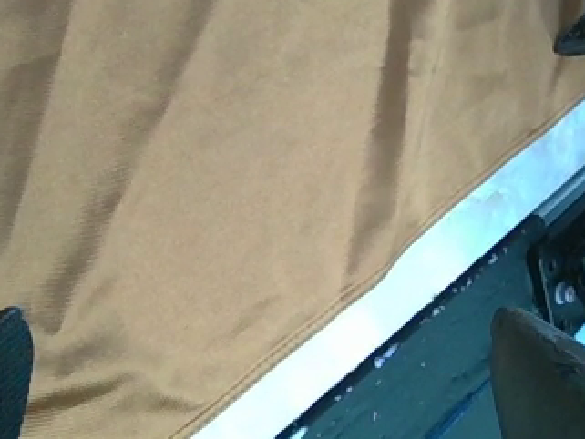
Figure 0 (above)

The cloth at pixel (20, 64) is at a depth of 243 mm.
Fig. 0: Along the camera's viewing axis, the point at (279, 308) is 329 mm out.
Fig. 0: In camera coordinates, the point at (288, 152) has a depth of 323 mm.
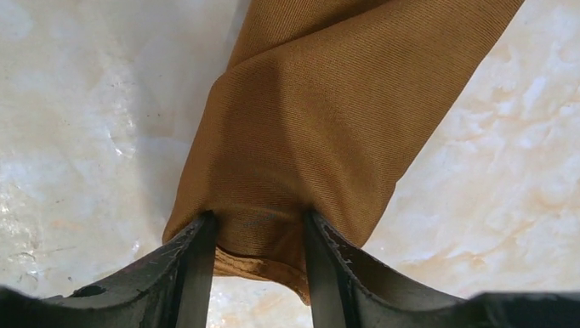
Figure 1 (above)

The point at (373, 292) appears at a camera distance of 72 mm.
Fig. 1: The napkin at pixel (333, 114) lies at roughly 136 mm from the camera.
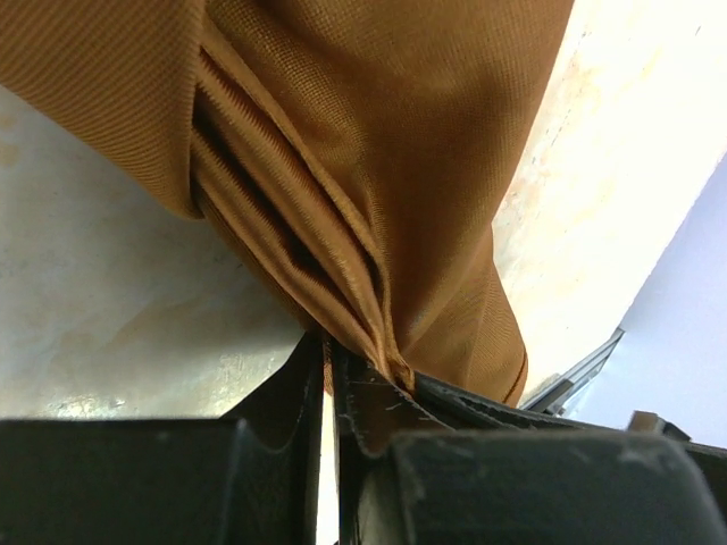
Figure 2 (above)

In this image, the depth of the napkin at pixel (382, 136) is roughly 114 mm.
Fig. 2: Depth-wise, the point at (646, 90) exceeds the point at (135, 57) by 202 mm.
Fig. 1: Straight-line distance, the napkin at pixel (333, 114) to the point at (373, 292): 77 mm.
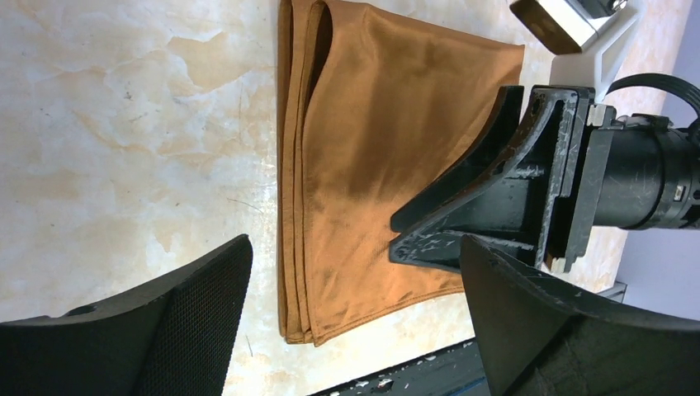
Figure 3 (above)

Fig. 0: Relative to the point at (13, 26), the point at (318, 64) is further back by 90 mm.
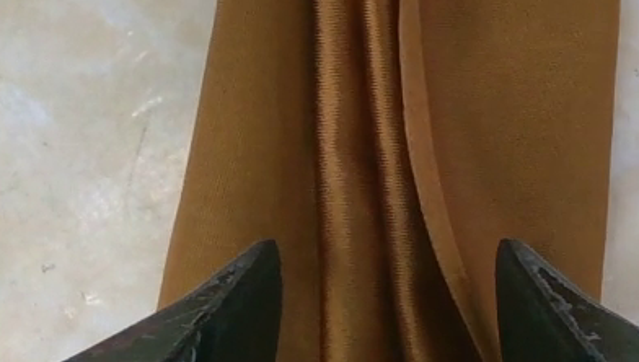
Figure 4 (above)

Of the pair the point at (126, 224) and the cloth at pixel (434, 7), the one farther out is the point at (126, 224).
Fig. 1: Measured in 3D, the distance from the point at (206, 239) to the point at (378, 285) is 60 mm.
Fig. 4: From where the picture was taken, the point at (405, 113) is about 156 mm away.
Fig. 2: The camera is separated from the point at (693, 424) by 693 mm.
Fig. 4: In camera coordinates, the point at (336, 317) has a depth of 161 mm.
